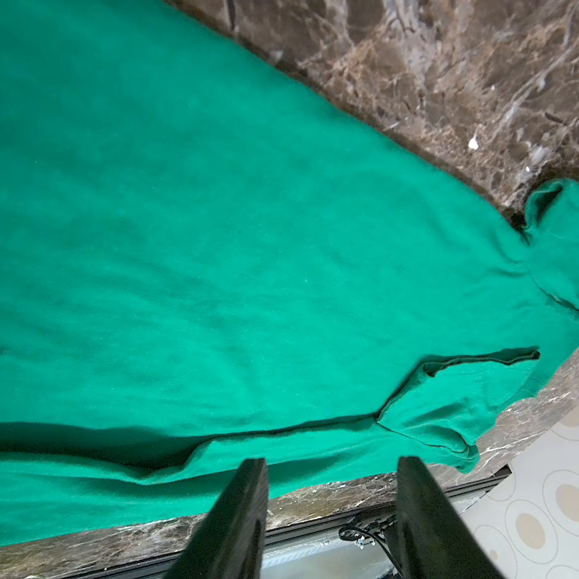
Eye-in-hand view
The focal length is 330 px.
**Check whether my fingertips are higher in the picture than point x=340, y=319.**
Nope.

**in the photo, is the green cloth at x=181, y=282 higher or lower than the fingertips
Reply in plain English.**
In the photo, the green cloth at x=181, y=282 appears higher than the fingertips.

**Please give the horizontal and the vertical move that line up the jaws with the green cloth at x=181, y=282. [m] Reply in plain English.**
Slide 0.073 m left and 0.020 m up.

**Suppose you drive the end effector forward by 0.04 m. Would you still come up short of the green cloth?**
Yep

